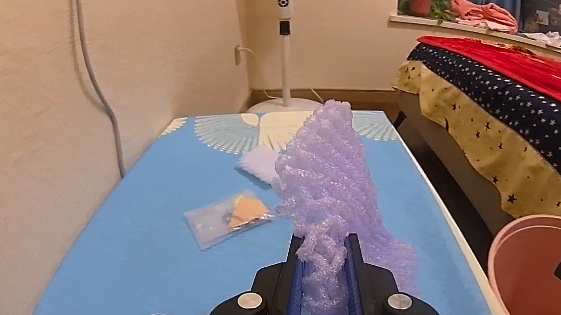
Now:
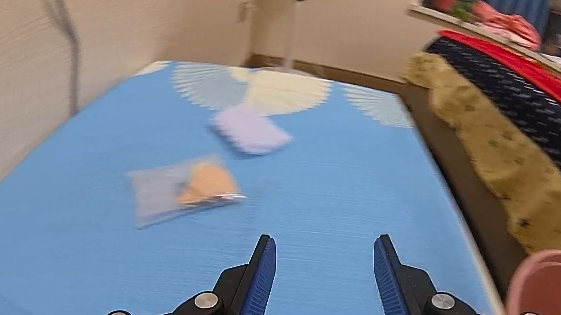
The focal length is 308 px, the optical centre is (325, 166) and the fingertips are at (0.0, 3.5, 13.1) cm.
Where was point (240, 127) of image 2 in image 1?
[262, 164]
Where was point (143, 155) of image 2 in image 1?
[192, 198]
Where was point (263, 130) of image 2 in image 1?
[280, 163]
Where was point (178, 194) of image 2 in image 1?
[227, 222]
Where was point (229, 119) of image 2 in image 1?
[252, 159]
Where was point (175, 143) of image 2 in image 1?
[214, 185]
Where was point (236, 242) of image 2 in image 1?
[276, 248]
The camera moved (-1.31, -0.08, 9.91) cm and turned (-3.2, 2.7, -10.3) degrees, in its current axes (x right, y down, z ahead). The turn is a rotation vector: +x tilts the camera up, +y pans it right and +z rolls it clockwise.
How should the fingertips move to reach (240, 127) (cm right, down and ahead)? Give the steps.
Match in image 1: (262, 164)
Lens distortion: small
Corrected for the turn = (262, 164) rotated by (3.2, -2.7, 10.3) degrees = (250, 134)
Parallax in x = 250 - 240 = 10 px
Pixels from centre = 250 - 325 = -75 px
Depth = (focal length · move right - pixels from centre · move ahead) / parallax = (308 · (-1.31) - (-75) · 9.91) / 10 = (-403.48 - (-743.25)) / 10 = 339.77 / 10 = 34.0 cm
Right of the camera ≈ -9.8 cm
Down from the camera ≈ -4.4 cm
From the fingertips = (right, down, depth) - fingertips = (-9.8, -4.4, 34.0) - (0.0, 3.5, 13.1) = (-9.8, -7.9, 20.9) cm
Would closing now pinch that exact spot? no
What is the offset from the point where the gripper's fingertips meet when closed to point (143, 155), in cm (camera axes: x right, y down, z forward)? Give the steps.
Match in image 1: (192, 198)
Lens distortion: too large to triangulate
Estimated depth ≈ 27.5 cm
Right of the camera ≈ -18.6 cm
Down from the camera ≈ -1.1 cm
From the fingertips = (right, down, depth) - fingertips = (-18.6, -1.1, 27.5) - (0.0, 3.5, 13.1) = (-18.6, -4.6, 14.4) cm
Would closing now pinch that exact spot? no
